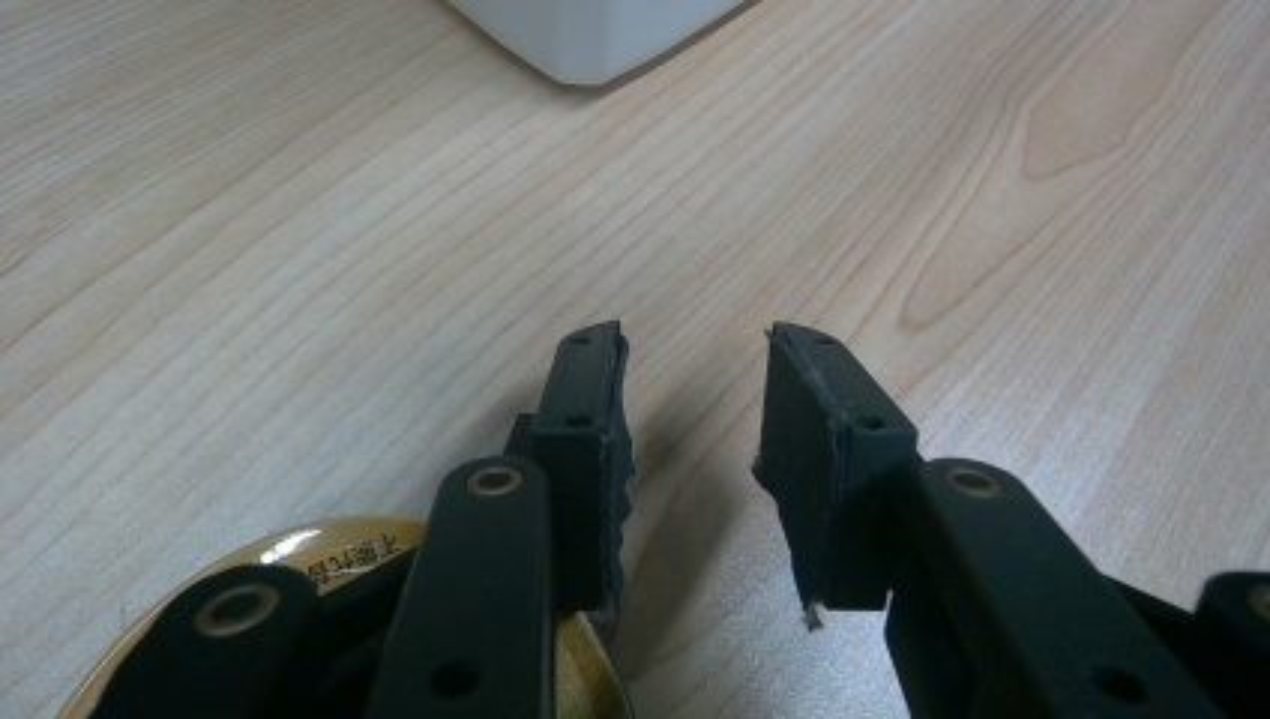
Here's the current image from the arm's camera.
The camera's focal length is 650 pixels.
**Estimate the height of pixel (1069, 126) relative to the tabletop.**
0 mm

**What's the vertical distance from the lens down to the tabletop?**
114 mm

